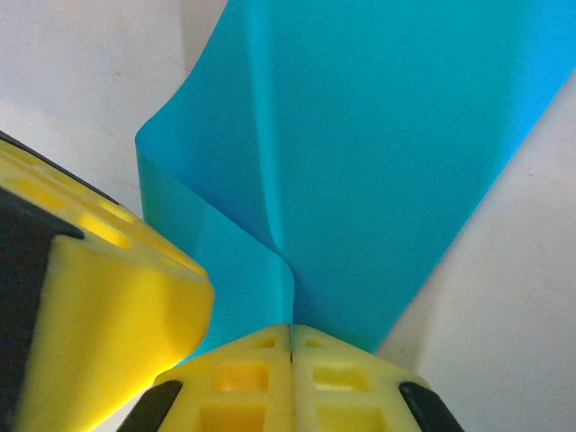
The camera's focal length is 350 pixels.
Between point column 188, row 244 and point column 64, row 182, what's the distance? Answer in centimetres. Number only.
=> 4.6
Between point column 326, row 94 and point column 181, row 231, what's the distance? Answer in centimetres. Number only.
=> 6.4
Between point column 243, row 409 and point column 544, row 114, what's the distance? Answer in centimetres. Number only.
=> 8.3
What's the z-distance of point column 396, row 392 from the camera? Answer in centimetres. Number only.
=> 6.1
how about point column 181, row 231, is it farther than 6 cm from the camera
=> yes
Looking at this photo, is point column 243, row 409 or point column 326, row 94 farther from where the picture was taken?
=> point column 326, row 94
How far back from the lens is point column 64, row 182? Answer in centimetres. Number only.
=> 7.9
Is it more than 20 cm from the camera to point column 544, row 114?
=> no
